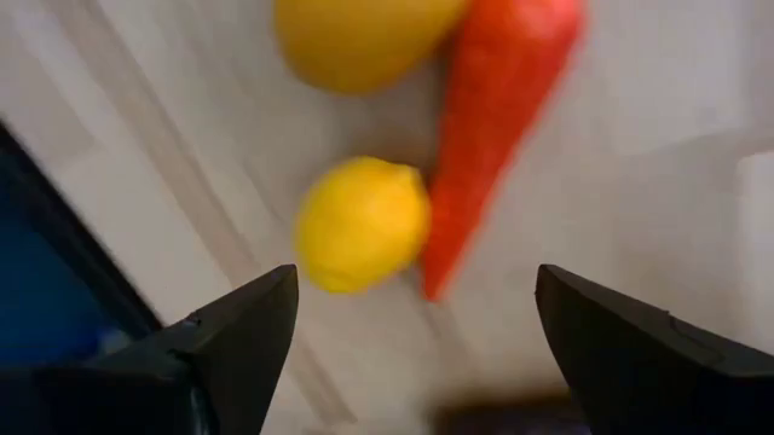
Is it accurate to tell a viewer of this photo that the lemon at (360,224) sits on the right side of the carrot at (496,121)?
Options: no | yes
no
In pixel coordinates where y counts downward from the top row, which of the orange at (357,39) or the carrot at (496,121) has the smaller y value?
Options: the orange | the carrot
the orange
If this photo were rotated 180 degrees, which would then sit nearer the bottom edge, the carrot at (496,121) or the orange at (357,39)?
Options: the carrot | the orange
the orange
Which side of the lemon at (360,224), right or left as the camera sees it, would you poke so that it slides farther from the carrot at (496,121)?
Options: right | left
right
